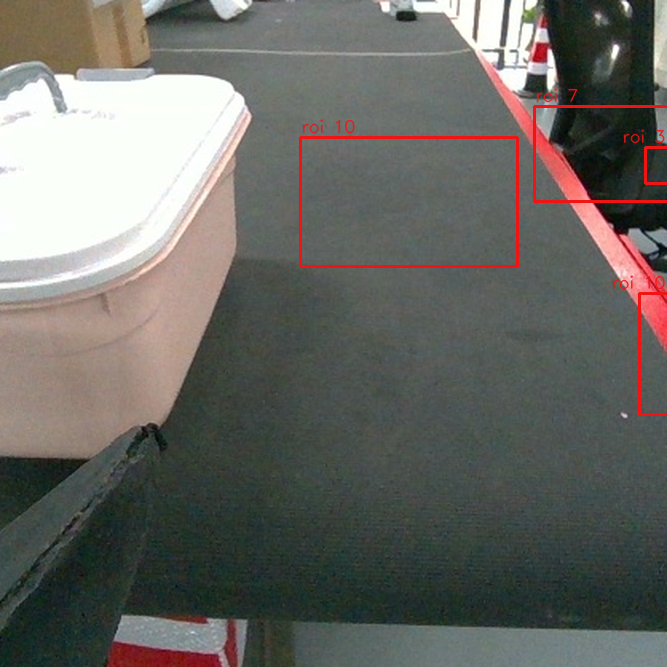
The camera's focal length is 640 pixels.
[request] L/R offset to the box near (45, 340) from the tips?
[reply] left: 16.3 cm
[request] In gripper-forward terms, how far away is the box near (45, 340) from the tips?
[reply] approximately 18.2 cm
